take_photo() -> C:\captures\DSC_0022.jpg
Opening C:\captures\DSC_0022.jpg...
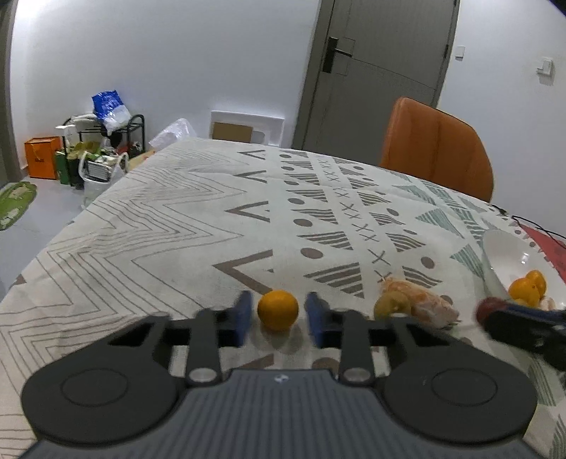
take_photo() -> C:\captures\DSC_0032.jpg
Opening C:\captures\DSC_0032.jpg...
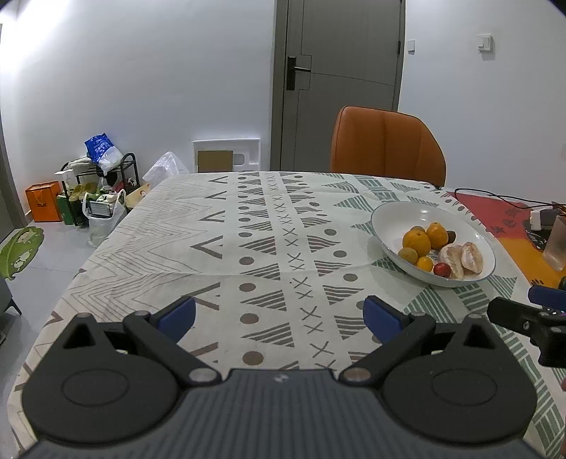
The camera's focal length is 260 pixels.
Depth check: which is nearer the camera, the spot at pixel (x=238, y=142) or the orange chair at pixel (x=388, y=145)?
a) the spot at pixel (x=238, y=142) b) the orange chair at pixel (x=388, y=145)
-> b)
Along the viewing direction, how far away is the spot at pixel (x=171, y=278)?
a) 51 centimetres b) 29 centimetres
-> b)
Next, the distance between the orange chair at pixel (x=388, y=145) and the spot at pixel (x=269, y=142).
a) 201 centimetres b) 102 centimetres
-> b)
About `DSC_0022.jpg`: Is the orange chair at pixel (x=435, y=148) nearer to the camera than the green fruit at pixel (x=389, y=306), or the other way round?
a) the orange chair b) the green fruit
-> b)
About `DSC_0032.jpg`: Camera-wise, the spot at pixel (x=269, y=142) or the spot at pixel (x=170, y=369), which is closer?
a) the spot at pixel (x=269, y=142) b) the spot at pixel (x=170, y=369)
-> b)
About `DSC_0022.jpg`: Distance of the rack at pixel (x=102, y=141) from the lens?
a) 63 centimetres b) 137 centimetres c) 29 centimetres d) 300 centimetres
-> b)
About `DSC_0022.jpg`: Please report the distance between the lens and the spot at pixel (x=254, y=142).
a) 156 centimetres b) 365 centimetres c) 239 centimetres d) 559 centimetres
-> a)
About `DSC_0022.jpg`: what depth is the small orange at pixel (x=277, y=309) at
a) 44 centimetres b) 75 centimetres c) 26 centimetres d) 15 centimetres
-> d)
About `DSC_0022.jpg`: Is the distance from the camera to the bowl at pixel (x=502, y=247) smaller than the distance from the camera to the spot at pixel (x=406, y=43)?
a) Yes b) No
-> a)
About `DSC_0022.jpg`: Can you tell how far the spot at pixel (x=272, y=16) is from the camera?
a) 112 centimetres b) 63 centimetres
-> a)
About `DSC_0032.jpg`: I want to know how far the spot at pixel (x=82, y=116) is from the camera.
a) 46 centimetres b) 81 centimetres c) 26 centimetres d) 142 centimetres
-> d)
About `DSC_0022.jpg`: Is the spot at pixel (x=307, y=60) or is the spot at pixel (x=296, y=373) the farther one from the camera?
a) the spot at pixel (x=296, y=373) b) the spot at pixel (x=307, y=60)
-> b)
